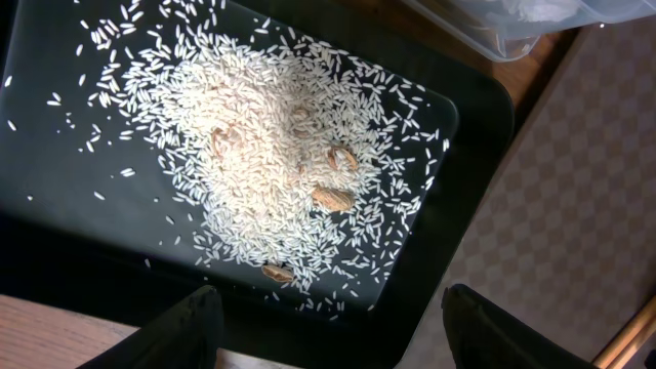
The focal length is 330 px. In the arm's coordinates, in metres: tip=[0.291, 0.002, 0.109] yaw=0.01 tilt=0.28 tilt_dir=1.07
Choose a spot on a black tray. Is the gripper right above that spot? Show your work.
Black tray: pixel (72, 273)
Where the gripper would land: (303, 201)
Gap right in the picture ≈ -0.129 m
Gap up in the picture ≈ -0.034 m
Picture right, in the arm's axes = (cos(yaw), sin(yaw)) = (cos(0.01), sin(0.01)) = (1.000, 0.010)
Picture up, in the arm's axes = (-sin(yaw), cos(yaw)) = (-0.010, 1.000)
Move = gap right * picture right + gap up * picture up = -0.129 * (1.000, 0.010) + (-0.034) * (-0.010, 1.000) = (-0.129, -0.035) m
Goal = tip + move = (0.291, 0.002) + (-0.129, -0.035) = (0.162, -0.033) m
Distance to move = sqrt((-0.129)^2 + (-0.035)^2) = 0.134 m
Lined up (within 0.02 m)? 0.134 >= 0.02, so no
